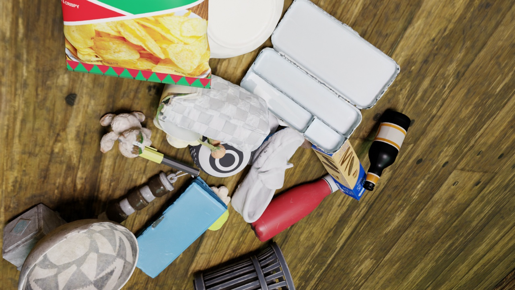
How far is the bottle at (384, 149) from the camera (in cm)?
81.7
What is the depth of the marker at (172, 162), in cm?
66.7
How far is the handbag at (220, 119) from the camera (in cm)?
57.9
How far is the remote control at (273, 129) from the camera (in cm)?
74.0
